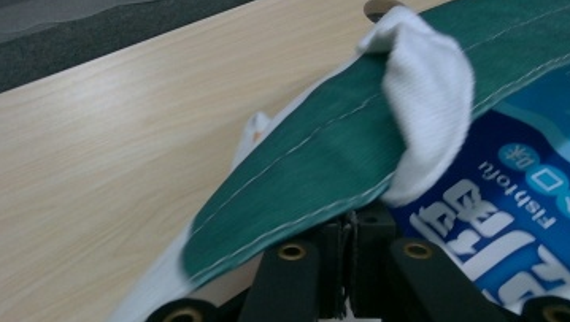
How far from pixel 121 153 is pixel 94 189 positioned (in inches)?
1.22

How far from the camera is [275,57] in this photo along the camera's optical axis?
309 mm

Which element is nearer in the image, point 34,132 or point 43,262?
point 43,262

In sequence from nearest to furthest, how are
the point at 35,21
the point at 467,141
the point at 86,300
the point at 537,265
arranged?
the point at 537,265 < the point at 467,141 < the point at 86,300 < the point at 35,21

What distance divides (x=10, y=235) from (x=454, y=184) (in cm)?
25.4

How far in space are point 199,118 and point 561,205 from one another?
0.755 feet

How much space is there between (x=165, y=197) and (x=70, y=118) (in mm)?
104

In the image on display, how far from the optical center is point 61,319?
0.623 ft

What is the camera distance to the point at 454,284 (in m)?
0.057

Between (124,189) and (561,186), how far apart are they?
245 millimetres

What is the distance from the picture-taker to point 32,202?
8.96 inches

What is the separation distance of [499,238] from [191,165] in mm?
190

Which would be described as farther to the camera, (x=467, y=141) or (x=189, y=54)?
(x=189, y=54)

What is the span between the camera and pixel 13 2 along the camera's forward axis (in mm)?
1469

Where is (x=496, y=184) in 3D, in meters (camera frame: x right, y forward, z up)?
(0.095, 0.149, -0.011)

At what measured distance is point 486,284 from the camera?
13.2cm

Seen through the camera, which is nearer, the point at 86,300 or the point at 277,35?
the point at 86,300

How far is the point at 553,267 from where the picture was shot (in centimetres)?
13.0

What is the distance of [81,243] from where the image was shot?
0.213 meters

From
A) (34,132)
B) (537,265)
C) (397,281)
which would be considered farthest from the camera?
(34,132)

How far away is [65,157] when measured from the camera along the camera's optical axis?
0.246 meters

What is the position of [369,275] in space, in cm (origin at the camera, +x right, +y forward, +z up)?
(1.9, 7.5, -2.5)

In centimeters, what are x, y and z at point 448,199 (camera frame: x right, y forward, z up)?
(7.4, 15.0, -1.7)
